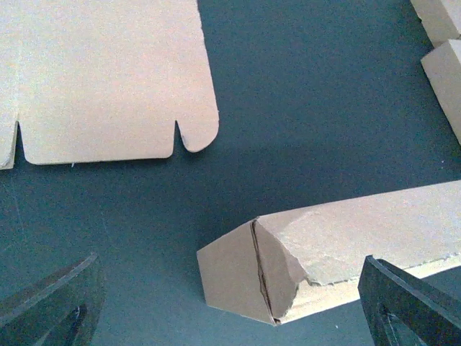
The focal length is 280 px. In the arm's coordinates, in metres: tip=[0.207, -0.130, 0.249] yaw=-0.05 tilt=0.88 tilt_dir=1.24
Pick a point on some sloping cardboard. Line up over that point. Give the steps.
Sloping cardboard: at (289, 266)
Spot straight below the gripper: (163, 285)
Error right in the picture ≈ 0.040 m
Error up in the picture ≈ 0.006 m
Picture right, in the arm's axes = (cos(yaw), sin(yaw)) = (cos(-0.05), sin(-0.05)) = (0.999, -0.050)
Picture up, in the arm's axes = (-sin(yaw), cos(yaw)) = (0.050, 0.999)
Move = error right × picture right + error up × picture up = 0.040 × (0.999, -0.050) + 0.006 × (0.050, 0.999) = (0.040, 0.004) m
Target = tip + move = (0.207, -0.130) + (0.040, 0.004) = (0.247, -0.126) m
Length of the move = √(0.040² + 0.004²) = 0.040 m
Lined up already (within 0.02 m)? 0.040 ≥ 0.02, so no
